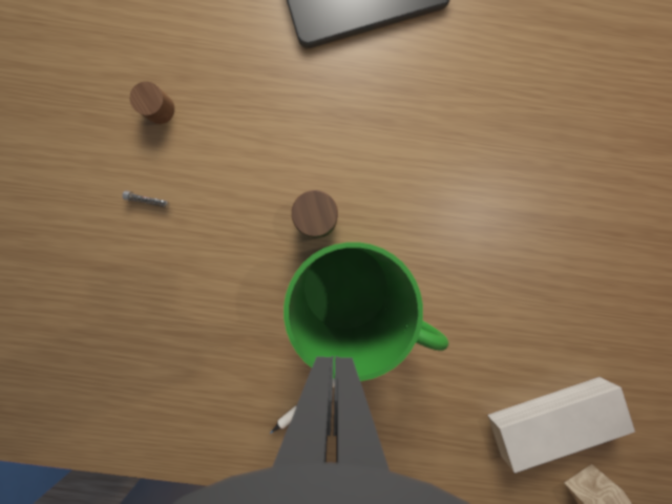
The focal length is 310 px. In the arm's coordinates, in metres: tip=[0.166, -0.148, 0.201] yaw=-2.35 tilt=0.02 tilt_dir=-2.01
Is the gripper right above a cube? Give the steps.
Cube: pixel (595, 488)
Going straight down, the gripper lands at: (332, 304)
Gap right in the picture ≈ 0.240 m
Gap up in the picture ≈ -0.155 m
Picture right, in the arm's axes = (cos(yaw), sin(yaw)) = (cos(-2.35), sin(-2.35)) = (-0.703, -0.711)
Picture up, in the arm's axes = (-sin(yaw), cos(yaw)) = (0.711, -0.703)
Move = gap right × picture right + gap up × picture up = 0.240 × (-0.703, -0.711) + (-0.155) × (0.711, -0.703) = (-0.279, -0.062) m
Target = tip + move = (0.166, -0.148) + (-0.279, -0.062) = (-0.113, -0.210) m
Length of the move = √((-0.279)² + (-0.062)²) = 0.286 m
Lined up (within 0.02 m)? 0.286 ≥ 0.02, so no
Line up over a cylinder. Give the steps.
Cylinder: pixel (314, 213)
Going straight down, the gripper lands at: (332, 304)
Gap right in the picture ≈ -0.017 m
Gap up in the picture ≈ 0.080 m
Picture right, in the arm's axes = (cos(yaw), sin(yaw)) = (cos(-2.35), sin(-2.35)) = (-0.703, -0.711)
Picture up, in the arm's axes = (-sin(yaw), cos(yaw)) = (0.711, -0.703)
Move = gap right × picture right + gap up × picture up = -0.017 × (-0.703, -0.711) + 0.080 × (0.711, -0.703) = (0.069, -0.044) m
Target = tip + move = (0.166, -0.148) + (0.069, -0.044) = (0.235, -0.192) m
Length of the move = √(0.069² + (-0.044)²) = 0.082 m
Lined up to begin with (within 0.02 m)? 0.082 ≥ 0.02, so no
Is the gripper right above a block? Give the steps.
Block: pixel (561, 423)
Going straight down, the gripper lands at: (332, 304)
Gap right in the picture ≈ 0.204 m
Gap up in the picture ≈ -0.095 m
Picture right, in the arm's axes = (cos(yaw), sin(yaw)) = (cos(-2.35), sin(-2.35)) = (-0.703, -0.711)
Picture up, in the arm's axes = (-sin(yaw), cos(yaw)) = (0.711, -0.703)
Move = gap right × picture right + gap up × picture up = 0.204 × (-0.703, -0.711) + (-0.095) × (0.711, -0.703) = (-0.211, -0.078) m
Target = tip + move = (0.166, -0.148) + (-0.211, -0.078) = (-0.045, -0.226) m
Length of the move = √((-0.211)² + (-0.078)²) = 0.225 m
Lined up (within 0.02 m)? 0.225 ≥ 0.02, so no
